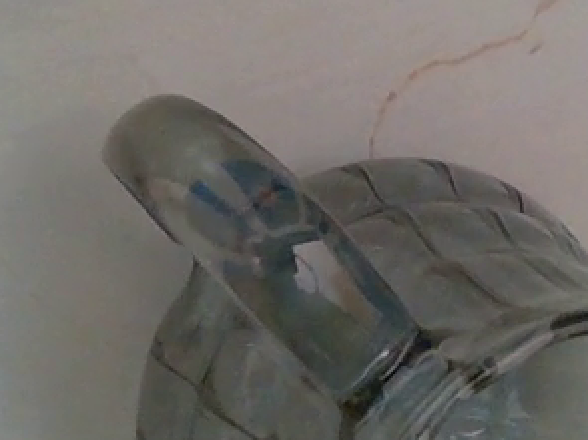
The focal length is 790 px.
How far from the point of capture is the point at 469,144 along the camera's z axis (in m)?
0.185

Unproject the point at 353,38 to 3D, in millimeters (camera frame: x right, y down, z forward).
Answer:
(14, -41, 176)

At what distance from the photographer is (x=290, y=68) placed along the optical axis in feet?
0.569

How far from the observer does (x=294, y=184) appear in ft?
0.326

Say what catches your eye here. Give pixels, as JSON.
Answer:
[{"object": "ribbed glass cup", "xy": [487, 313]}]

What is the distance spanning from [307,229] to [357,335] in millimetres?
14

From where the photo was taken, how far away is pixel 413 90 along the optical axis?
0.181 meters

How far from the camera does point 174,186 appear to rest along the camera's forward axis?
10.4 cm

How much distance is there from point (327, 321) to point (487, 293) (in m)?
0.028

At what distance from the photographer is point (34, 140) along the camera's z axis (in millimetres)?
162

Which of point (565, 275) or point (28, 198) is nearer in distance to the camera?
point (565, 275)

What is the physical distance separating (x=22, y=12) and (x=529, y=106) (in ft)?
0.381

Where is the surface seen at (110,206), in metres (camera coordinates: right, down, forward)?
(-0.038, -0.003, 0.167)

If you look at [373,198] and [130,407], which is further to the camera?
[130,407]

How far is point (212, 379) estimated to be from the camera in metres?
0.137

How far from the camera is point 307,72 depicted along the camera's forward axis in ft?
0.572

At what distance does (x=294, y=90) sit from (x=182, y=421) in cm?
7.5
